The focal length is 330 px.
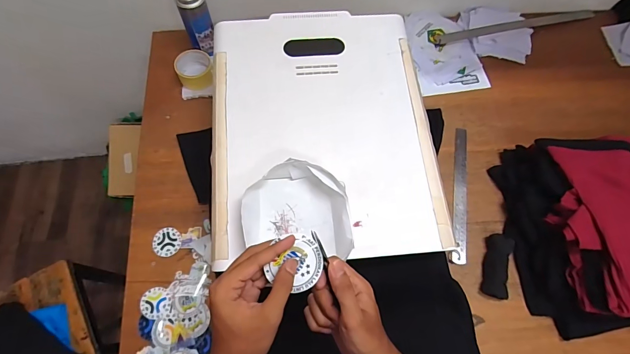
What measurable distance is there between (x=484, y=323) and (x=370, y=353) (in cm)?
42.8

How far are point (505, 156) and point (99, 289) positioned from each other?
4.820 feet

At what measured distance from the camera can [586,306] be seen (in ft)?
1.995

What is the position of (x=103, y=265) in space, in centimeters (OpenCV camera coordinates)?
(-90.5, 37.7, 142.8)

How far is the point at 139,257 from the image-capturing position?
2.217 ft

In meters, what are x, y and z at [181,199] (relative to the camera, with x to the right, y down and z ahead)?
(-0.287, 0.047, 0.717)

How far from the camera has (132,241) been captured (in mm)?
688

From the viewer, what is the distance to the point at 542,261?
2.217 feet

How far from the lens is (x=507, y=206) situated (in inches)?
29.07

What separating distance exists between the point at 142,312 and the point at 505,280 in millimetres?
719

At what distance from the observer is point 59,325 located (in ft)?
2.774

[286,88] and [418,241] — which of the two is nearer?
[418,241]

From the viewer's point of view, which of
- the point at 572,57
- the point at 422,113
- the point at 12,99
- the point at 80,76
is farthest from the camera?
the point at 80,76

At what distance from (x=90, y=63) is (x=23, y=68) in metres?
0.282

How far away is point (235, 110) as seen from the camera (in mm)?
621

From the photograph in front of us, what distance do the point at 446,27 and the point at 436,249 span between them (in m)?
0.663

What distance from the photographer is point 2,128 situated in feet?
5.083

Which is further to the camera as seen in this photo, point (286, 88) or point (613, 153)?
point (613, 153)

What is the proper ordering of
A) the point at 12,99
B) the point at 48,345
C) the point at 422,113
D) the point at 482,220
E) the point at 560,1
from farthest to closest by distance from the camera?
1. the point at 12,99
2. the point at 560,1
3. the point at 48,345
4. the point at 482,220
5. the point at 422,113

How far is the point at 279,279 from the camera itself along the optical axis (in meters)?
0.353

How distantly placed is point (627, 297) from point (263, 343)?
0.626m

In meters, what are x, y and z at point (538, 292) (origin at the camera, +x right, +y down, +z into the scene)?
(0.454, 0.234, 0.688)

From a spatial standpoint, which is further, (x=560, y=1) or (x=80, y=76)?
(x=80, y=76)
